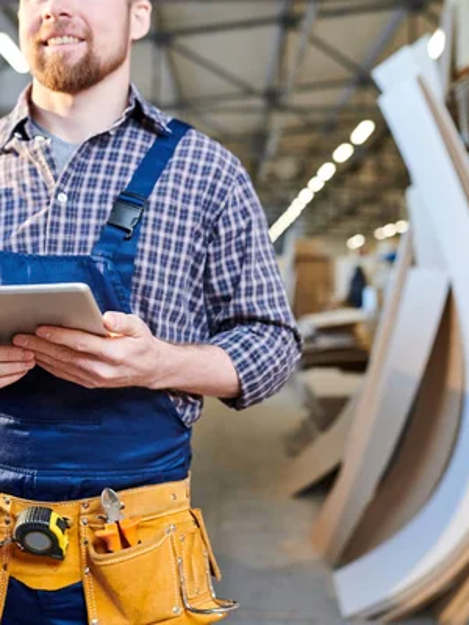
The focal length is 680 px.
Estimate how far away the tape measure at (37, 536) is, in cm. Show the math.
Endpoints: (12, 535), (68, 535)
Real size ~ 9.2 cm
Apparent size = 68 - 12 = 56 px
Distance from the camera = focal length * real size / apparent size = 680 * 9.2 / 56 = 111.7 cm
